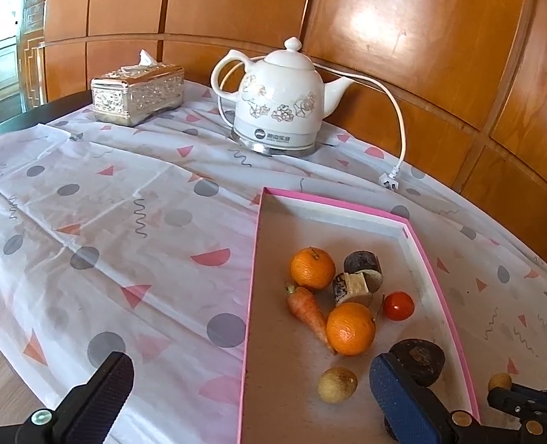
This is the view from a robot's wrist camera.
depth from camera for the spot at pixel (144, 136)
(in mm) Its depth is about 454 millimetres.
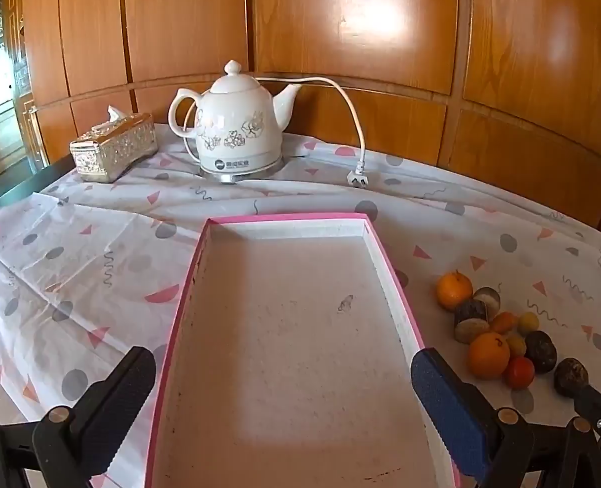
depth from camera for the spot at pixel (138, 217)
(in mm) Its depth is about 394 millimetres.
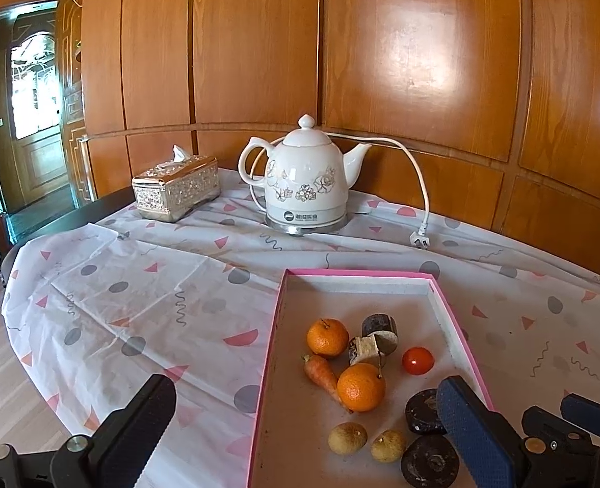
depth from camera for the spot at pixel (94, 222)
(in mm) Its depth is about 638 millimetres.
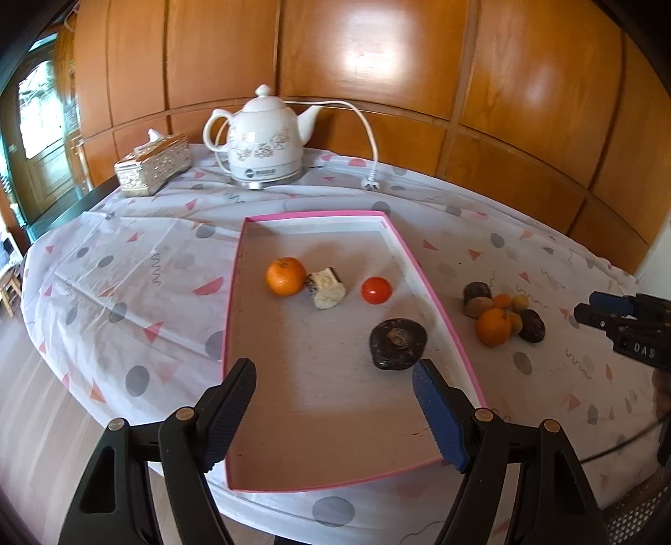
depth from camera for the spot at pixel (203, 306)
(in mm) Its depth is about 244 millimetres.
